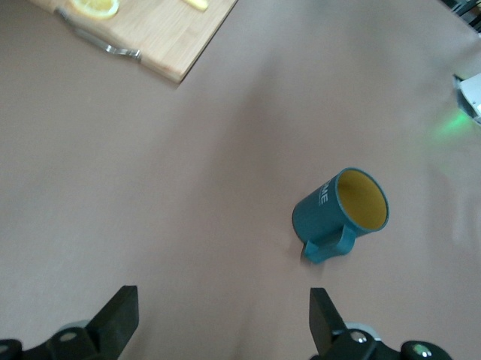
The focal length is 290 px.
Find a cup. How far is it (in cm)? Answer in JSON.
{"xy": [338, 219], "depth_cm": 32.5}
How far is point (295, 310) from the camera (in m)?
0.344
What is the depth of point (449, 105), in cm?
80.8
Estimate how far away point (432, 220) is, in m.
0.538
